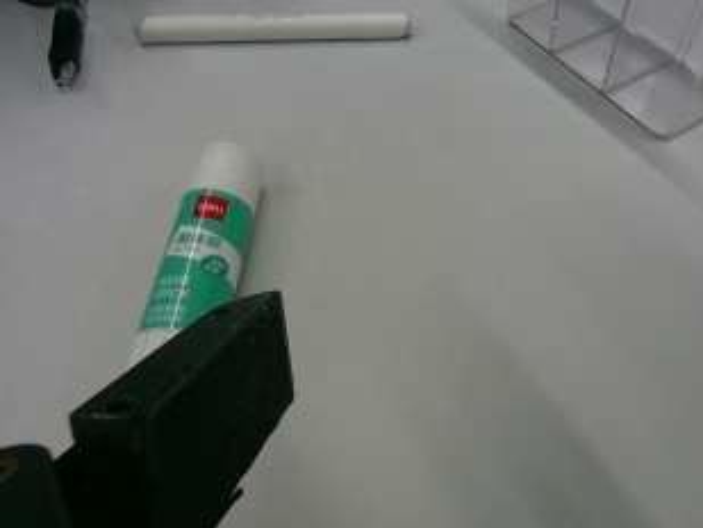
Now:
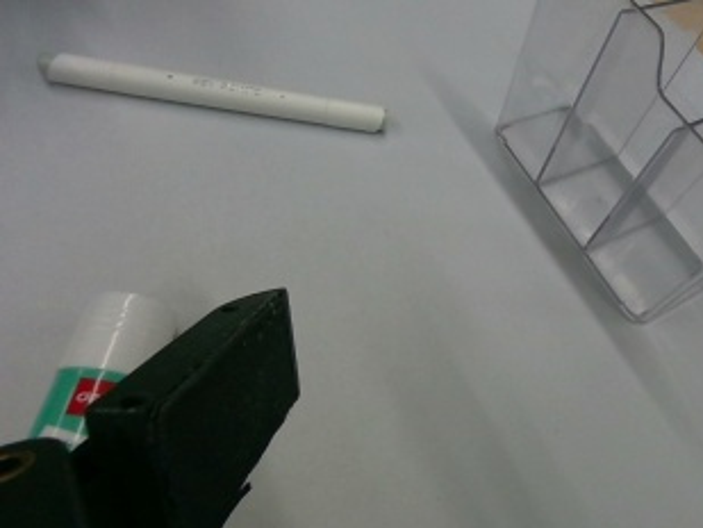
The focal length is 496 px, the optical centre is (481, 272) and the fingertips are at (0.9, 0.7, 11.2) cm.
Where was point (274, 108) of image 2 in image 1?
[316, 30]
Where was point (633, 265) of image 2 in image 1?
[650, 98]
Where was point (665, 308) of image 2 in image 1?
[689, 127]
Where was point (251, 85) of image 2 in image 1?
[295, 13]
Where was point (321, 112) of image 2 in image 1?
[355, 27]
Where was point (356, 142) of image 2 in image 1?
[388, 48]
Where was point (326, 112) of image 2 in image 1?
[359, 26]
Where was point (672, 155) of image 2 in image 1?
out of view
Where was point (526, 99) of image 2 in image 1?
out of view
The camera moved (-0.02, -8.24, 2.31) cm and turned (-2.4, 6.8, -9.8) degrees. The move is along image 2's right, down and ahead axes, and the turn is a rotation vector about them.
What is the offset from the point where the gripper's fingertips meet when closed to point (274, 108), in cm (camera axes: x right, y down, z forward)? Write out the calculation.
Same point in image 1: (316, 30)
Lens distortion: small
With the camera's turn undone = (316, 30) rotated by (2.4, -6.8, 9.8) degrees = (293, -39)
Parallax in y = -39 - 108 = -147 px
Pixels from centre = -39 - 272 = -311 px
Depth = (focal length × move down - pixels from centre × move ahead) / parallax = (496 × (-8.24) - (-311) × 2.31) / (-147) = (-4087.04 - (-718.41)) / (-147) = -3368.63 / (-147) = 22.9 cm
Right of the camera = (x - centre x) × depth / focal length = (274 - 481) × 22.9 / 496 = -9.6 cm
Down from the camera = (y - centre y) × depth / focal length = (108 - 272) × 22.9 / 496 = -7.6 cm
Offset = (right, down, depth) - fingertips = (-9.6, -7.6, 22.9) - (0.9, 0.7, 11.2) = (-10.5, -8.3, 11.7) cm
Between the fingers? no
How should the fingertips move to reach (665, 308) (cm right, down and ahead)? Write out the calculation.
Same point in image 1: (689, 127)
Lens distortion: small
With the camera's turn undone = (689, 127) rotated by (2.4, -6.8, 9.8) degrees = (647, 143)
Parallax in y = 143 - 308 = -165 px
Pixels from centre = 143 - 272 = -129 px
Depth = (focal length × move down - pixels from centre × move ahead) / parallax = (496 × (-8.24) - (-129) × 2.31) / (-165) = (-4087.04 - (-297.99)) / (-165) = -3789.05 / (-165) = 23.0 cm
Right of the camera = (x - centre x) × depth / focal length = (665 - 481) × 23.0 / 496 = 8.5 cm
Down from the camera = (y - centre y) × depth / focal length = (308 - 272) × 23.0 / 496 = 1.7 cm
Offset = (right, down, depth) - fingertips = (8.5, 1.7, 23.0) - (0.9, 0.7, 11.2) = (7.6, 1.0, 11.8) cm
Between the fingers? no
